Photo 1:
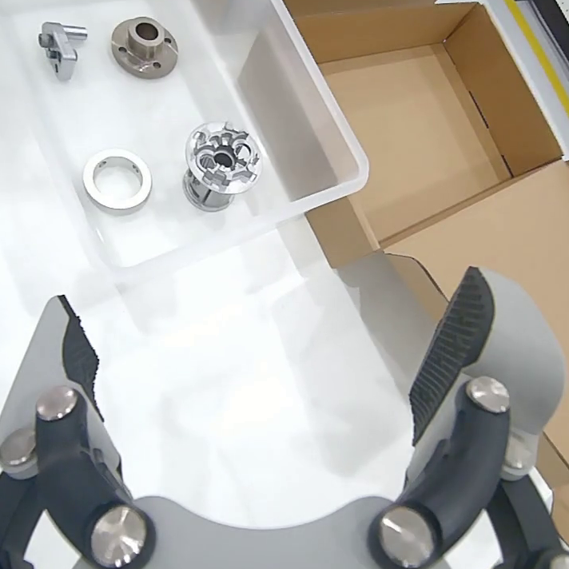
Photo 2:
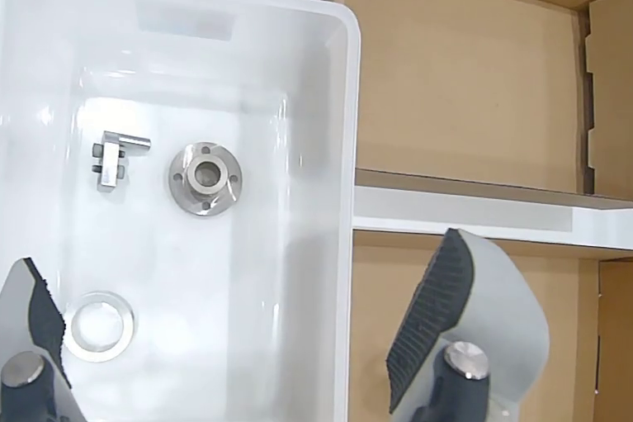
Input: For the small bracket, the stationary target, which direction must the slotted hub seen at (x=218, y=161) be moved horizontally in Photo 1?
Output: left
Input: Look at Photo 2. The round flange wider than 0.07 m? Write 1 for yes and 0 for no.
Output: 0
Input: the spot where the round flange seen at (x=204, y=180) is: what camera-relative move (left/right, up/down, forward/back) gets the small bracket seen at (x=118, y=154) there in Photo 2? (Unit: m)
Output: right 0.061 m, then down 0.017 m, then forward 0.017 m
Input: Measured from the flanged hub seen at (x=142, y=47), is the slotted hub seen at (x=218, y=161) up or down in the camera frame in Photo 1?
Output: down
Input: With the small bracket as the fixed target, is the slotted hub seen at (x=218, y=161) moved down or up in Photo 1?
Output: up
